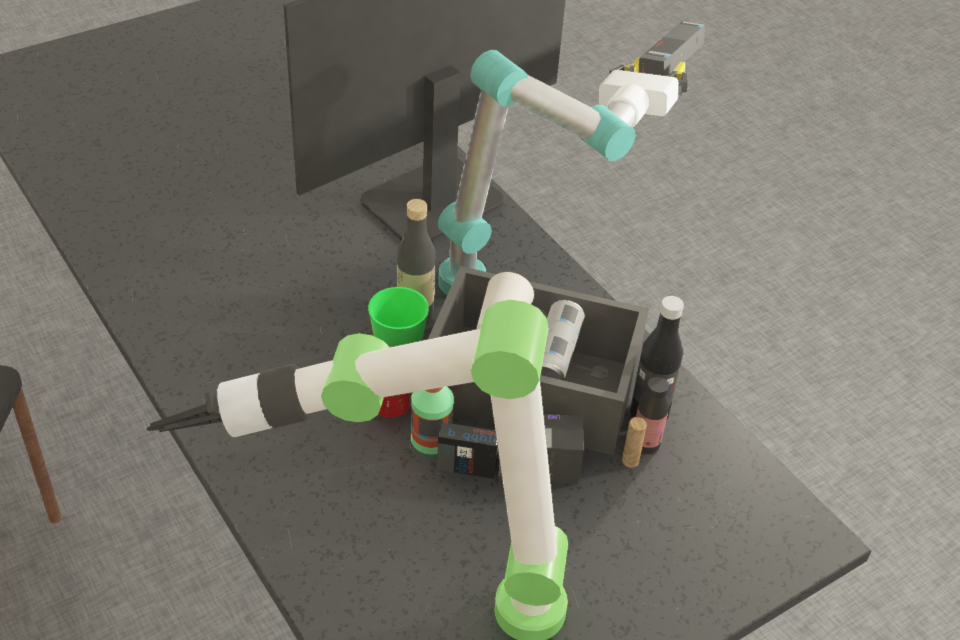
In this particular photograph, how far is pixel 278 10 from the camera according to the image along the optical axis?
8.856ft

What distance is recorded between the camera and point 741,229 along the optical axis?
358.0cm

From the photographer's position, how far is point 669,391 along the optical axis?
1860 mm

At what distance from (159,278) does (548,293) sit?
0.656m

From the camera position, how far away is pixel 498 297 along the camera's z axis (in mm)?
1882

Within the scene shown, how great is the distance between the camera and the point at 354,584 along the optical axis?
1685 mm

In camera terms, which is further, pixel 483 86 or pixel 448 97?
pixel 448 97

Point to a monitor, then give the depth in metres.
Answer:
[402, 88], 2.039 metres

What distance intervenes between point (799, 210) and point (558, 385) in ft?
6.790

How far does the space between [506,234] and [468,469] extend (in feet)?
1.777

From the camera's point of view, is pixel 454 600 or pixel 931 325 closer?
pixel 454 600

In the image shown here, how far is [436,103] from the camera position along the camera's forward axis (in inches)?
81.58

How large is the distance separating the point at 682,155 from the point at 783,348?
82.5 centimetres

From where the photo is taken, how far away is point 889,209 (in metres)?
3.677

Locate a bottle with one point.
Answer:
[430, 417]

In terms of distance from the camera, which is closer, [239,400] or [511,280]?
[239,400]

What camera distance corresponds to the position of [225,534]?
2755 millimetres

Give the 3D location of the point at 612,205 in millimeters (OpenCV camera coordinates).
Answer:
(382, -330, 3630)

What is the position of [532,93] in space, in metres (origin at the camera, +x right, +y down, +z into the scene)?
(0.077, -0.332, 1.846)
